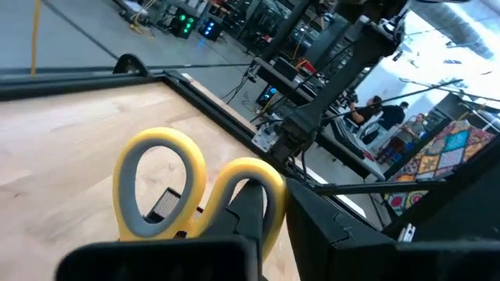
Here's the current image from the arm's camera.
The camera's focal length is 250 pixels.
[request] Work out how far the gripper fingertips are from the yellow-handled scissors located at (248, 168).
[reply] 1.4 cm.
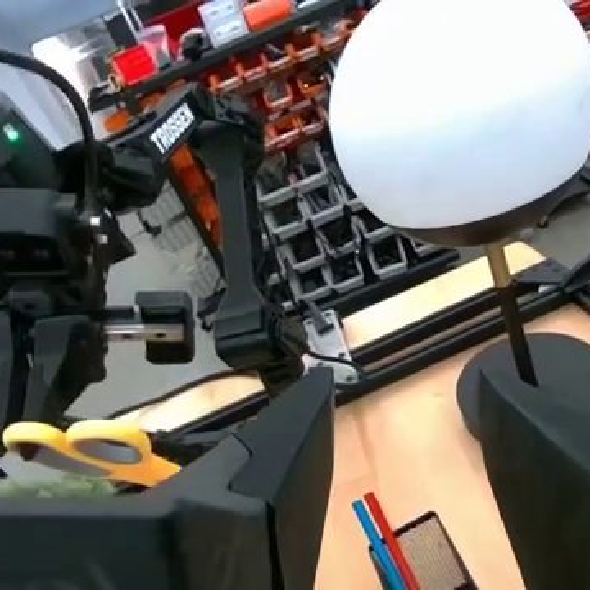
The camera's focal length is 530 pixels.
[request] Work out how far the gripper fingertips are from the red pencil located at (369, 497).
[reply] 30.1 cm.
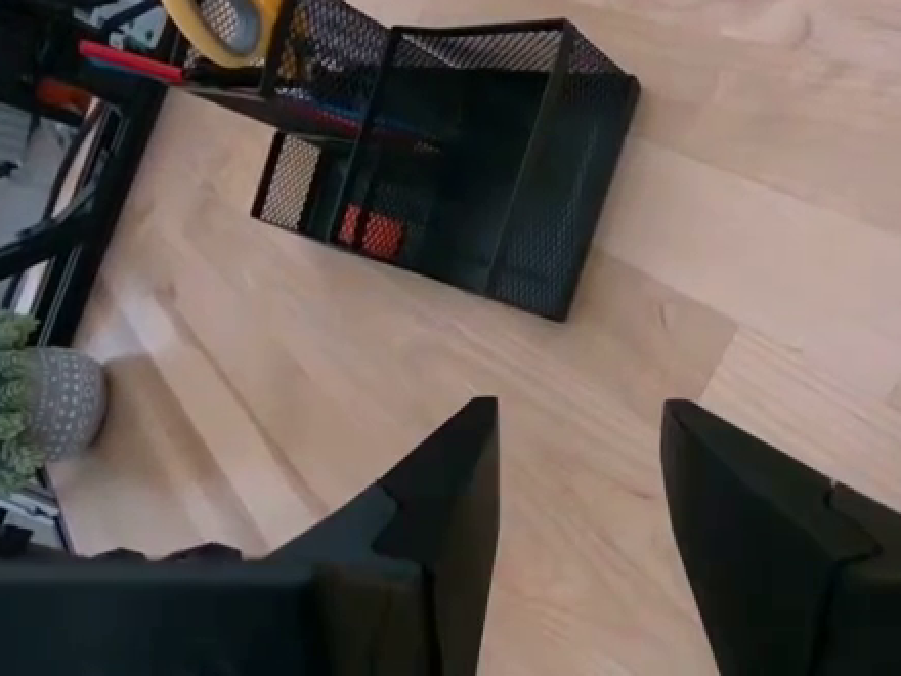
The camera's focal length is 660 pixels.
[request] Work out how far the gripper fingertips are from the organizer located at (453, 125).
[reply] 25.0 cm.
